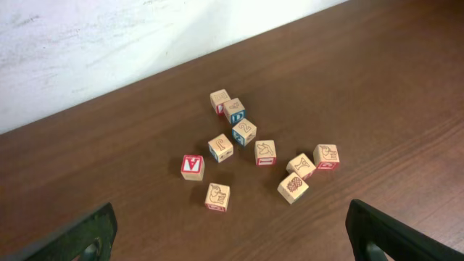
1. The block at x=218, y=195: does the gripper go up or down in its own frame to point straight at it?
Move down.
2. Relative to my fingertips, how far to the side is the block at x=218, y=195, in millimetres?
20 millimetres to the left, roughly.
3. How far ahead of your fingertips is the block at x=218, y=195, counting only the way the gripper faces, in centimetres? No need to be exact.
Something like 19 centimetres.
